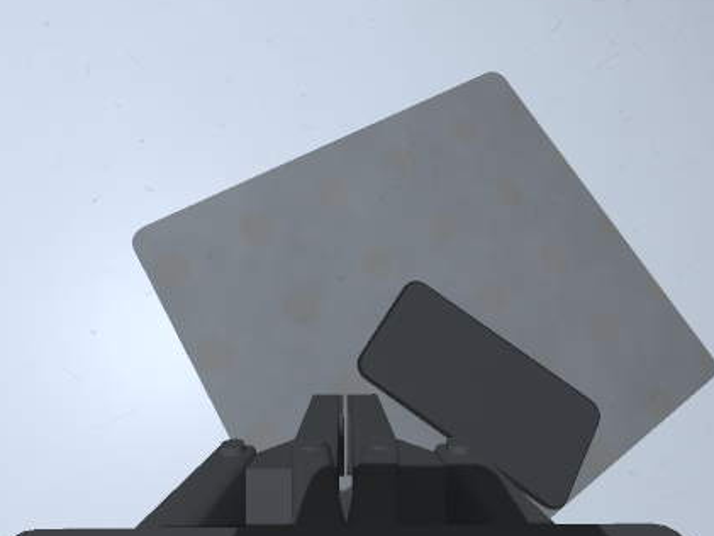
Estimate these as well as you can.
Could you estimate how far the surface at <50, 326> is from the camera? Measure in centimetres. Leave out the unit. 26.8
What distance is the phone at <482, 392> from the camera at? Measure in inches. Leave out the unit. 11.6
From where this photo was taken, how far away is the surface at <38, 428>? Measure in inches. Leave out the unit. 10.0
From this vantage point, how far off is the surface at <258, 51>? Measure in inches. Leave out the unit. 13.5
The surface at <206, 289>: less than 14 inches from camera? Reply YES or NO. YES
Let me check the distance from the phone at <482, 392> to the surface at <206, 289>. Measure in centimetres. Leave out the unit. 17.9
